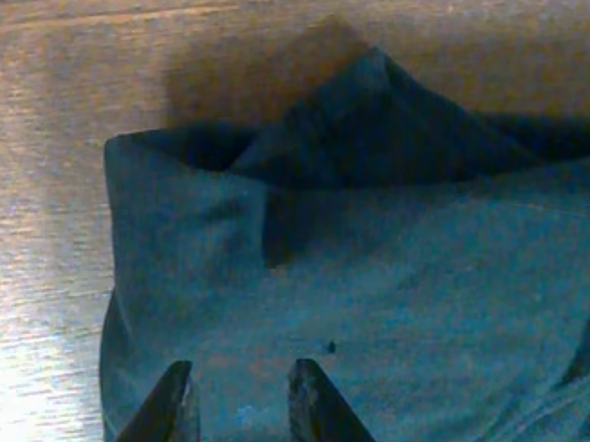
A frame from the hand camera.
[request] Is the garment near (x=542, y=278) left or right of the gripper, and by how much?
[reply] 67 mm to the right, roughly.
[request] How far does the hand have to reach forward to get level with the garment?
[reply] The garment is 38 mm ahead.
